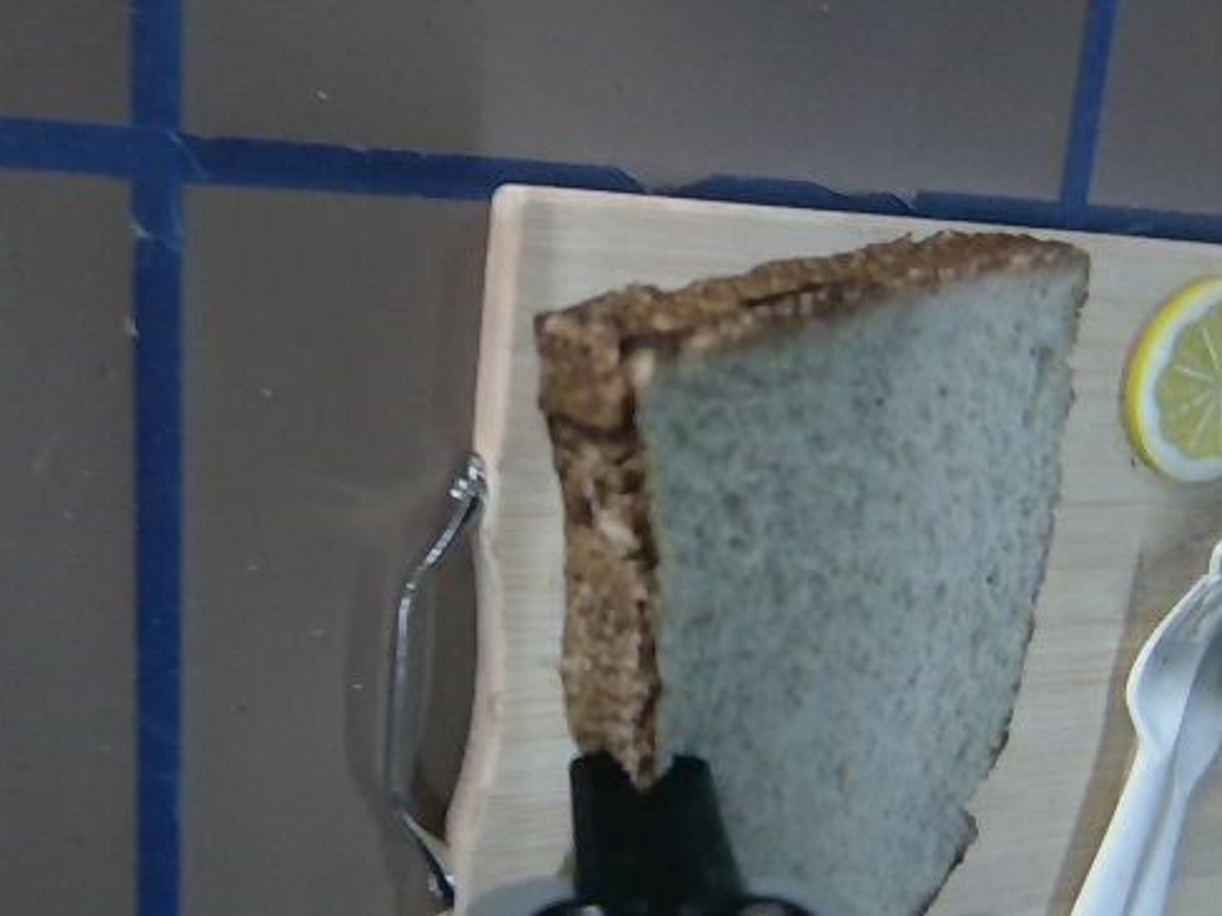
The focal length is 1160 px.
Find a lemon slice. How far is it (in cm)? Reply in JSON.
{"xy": [1205, 377], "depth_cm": 32.0}
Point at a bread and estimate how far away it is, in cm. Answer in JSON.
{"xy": [849, 535], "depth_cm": 16.1}
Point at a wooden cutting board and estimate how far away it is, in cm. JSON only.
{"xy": [520, 560], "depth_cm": 26.7}
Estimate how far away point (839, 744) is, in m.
0.172
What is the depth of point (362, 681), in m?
0.277
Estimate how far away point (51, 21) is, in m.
0.222
